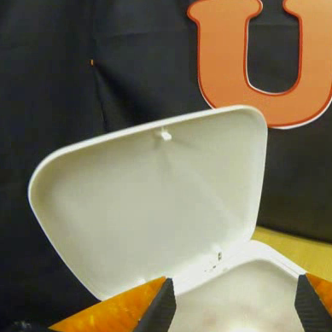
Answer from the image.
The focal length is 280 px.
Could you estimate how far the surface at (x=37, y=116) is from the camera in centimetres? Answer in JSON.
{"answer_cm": 61.4}
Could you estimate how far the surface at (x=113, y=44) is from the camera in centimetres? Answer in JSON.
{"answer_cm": 58.9}
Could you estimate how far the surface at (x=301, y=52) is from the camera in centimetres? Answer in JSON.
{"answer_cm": 37.2}
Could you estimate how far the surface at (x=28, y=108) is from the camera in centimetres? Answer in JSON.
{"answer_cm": 59.6}
